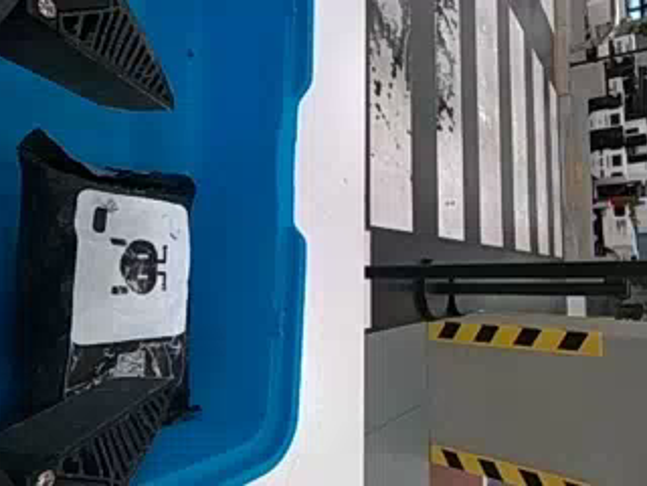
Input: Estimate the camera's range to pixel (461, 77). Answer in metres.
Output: Roughly 2.83 m from the viewpoint.
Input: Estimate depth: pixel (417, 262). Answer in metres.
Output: It's about 2.19 m away.
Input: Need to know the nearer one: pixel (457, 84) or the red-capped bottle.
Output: I can't see the red-capped bottle here.
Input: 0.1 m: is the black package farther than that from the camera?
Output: yes
